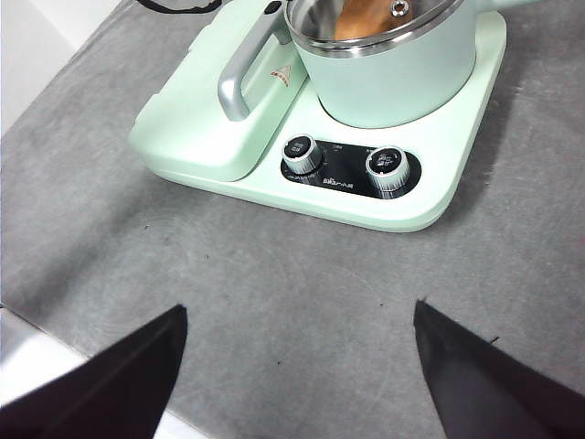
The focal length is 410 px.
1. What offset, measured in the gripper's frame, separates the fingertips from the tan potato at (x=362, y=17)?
Right: 5.0 cm, then up: 10.2 cm, then forward: 26.8 cm.
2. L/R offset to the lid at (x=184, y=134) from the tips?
Left: 12.1 cm.
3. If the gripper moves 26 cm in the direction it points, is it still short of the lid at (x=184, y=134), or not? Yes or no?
Yes.
